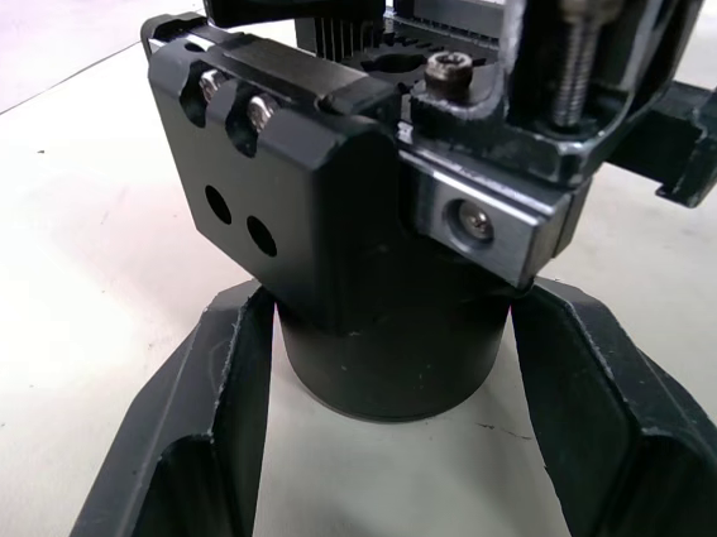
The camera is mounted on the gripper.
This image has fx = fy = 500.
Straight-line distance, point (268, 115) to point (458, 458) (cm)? About 7.1 centimeters.
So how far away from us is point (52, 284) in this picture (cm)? About 12.8 centimeters.
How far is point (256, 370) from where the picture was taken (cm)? About 7.5 centimeters.
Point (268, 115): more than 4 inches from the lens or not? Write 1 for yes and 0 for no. 0
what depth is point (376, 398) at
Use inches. About 3.6 inches.
